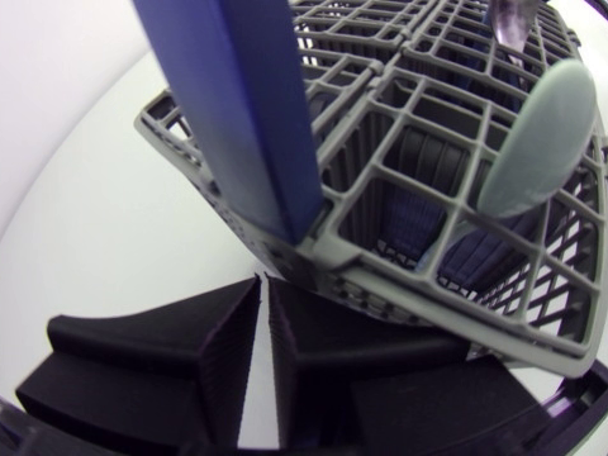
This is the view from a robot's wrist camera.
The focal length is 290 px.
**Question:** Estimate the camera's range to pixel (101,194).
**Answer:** 285 mm.

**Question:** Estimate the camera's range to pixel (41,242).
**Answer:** 286 mm.

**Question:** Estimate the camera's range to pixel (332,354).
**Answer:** 42 mm.

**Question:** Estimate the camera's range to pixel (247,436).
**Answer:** 149 mm.

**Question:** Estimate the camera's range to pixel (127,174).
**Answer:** 286 mm.

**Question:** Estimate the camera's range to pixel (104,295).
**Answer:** 220 mm.

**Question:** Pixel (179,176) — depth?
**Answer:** 259 mm.

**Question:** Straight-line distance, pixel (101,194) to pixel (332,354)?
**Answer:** 352 mm.

